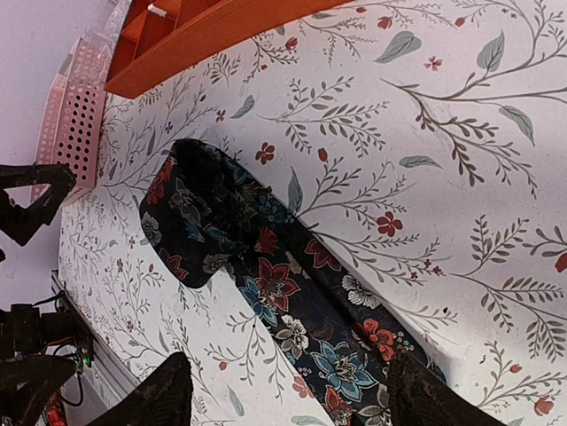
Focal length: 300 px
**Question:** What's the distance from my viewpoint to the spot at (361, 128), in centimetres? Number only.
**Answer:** 17.9

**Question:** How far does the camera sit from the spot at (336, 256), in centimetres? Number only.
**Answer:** 18.1

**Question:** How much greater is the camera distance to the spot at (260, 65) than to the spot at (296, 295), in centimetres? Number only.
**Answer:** 5.5

